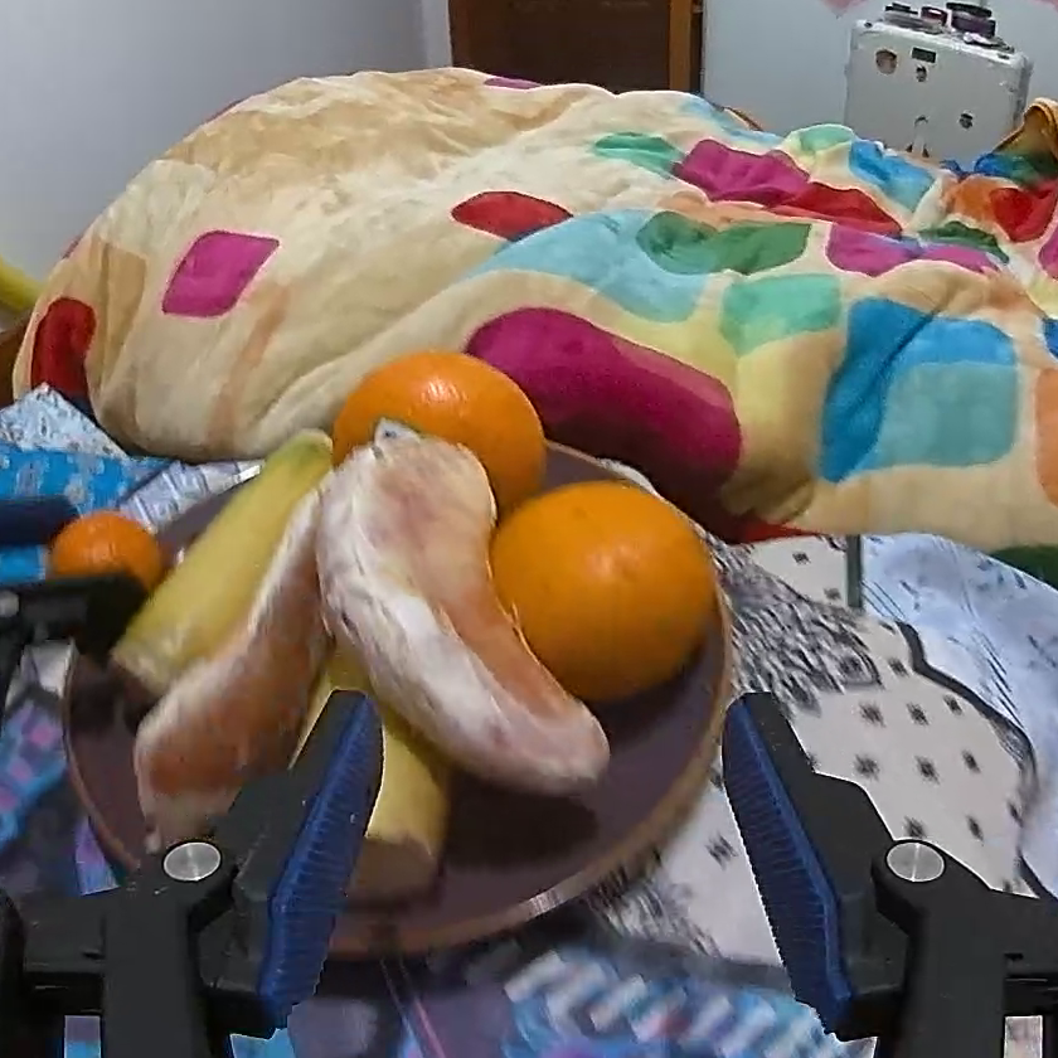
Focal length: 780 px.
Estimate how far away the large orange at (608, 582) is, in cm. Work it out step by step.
Actual size ≈ 5.6 cm
Edges: (554, 490), (666, 679)
Size in pixels = √((666 - 554)² + (679 - 490)²) = 220 px
Depth = focal length × actual size / size in pixels = 780 × 5.6 / 220 = 19.9 cm
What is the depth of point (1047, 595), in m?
0.295
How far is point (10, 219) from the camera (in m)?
1.115
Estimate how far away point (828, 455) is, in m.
0.410
